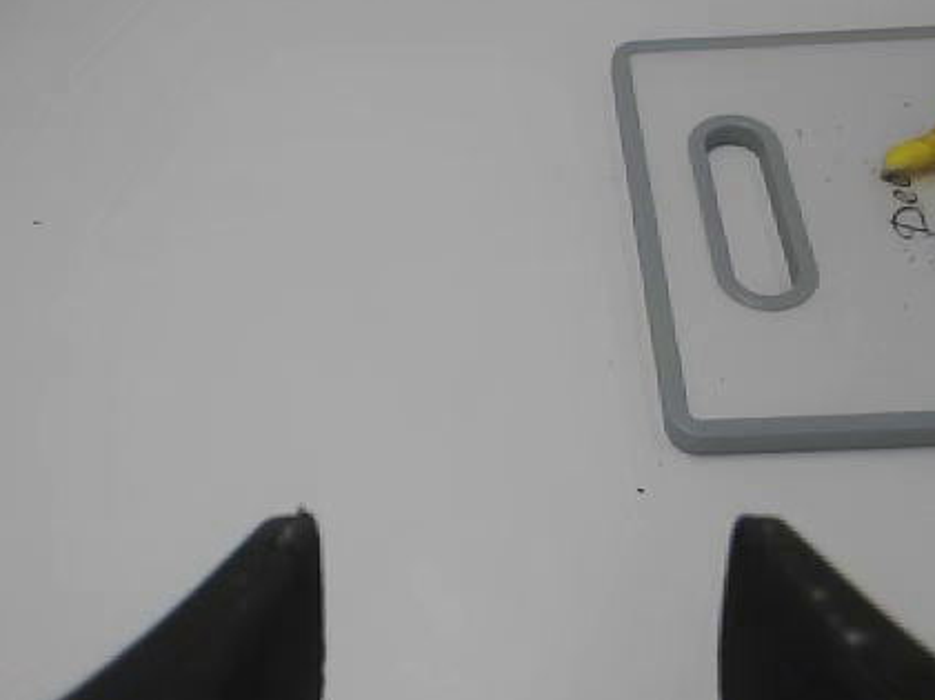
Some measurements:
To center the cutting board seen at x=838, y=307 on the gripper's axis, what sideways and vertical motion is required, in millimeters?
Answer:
126 to the right / 74 down
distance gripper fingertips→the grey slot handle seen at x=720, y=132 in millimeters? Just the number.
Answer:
397
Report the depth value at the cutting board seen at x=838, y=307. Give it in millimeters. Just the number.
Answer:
422
